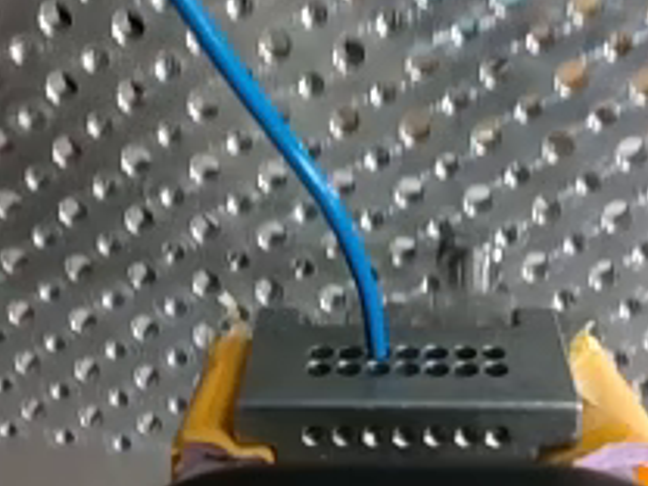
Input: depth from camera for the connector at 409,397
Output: 4.7 in
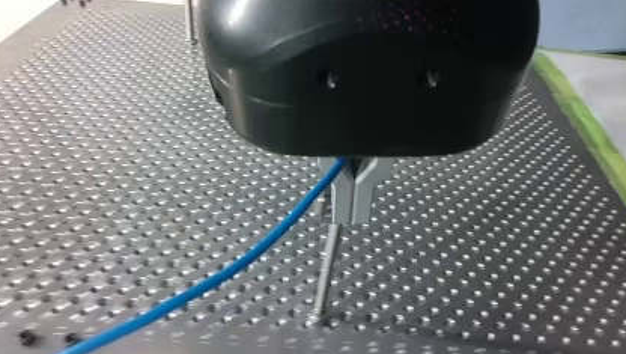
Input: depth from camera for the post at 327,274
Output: 12.3 in
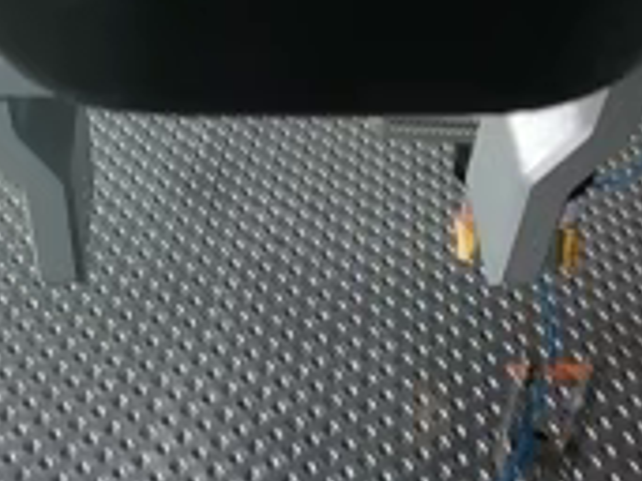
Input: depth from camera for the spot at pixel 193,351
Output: 26.6 in
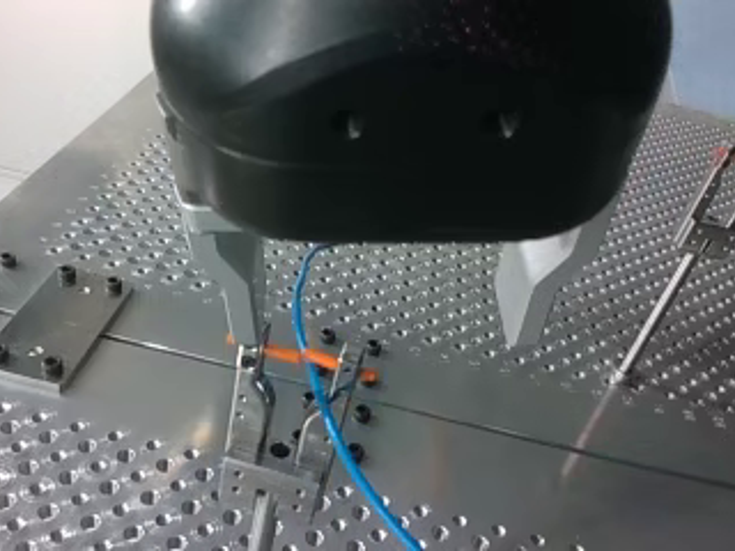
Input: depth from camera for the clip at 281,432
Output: 14.7 in
